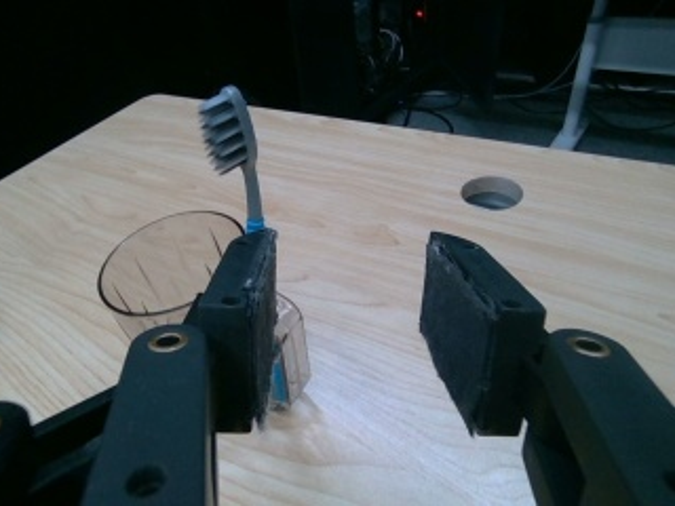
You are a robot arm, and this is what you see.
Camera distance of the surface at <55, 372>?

310 millimeters.

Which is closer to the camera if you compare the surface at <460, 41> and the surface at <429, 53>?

The surface at <460, 41>.

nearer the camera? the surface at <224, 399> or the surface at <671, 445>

The surface at <671, 445>.

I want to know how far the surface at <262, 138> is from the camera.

526 millimeters.

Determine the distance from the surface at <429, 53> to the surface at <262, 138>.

1655 millimeters.

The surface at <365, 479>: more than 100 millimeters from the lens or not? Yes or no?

Yes.

